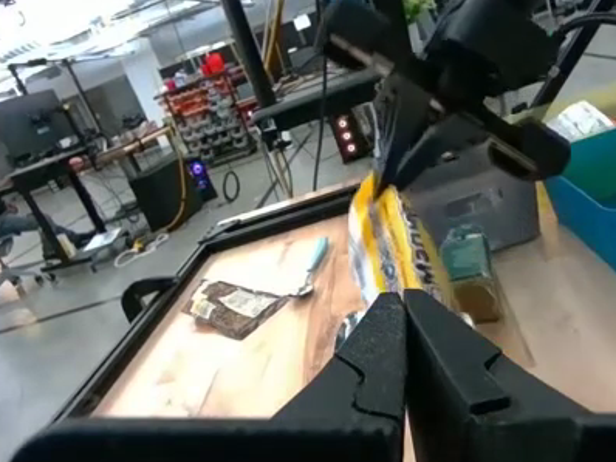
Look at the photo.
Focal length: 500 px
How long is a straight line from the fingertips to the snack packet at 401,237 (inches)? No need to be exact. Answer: 7 in
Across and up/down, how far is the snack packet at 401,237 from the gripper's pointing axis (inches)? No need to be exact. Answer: right by 1 in, down by 2 in
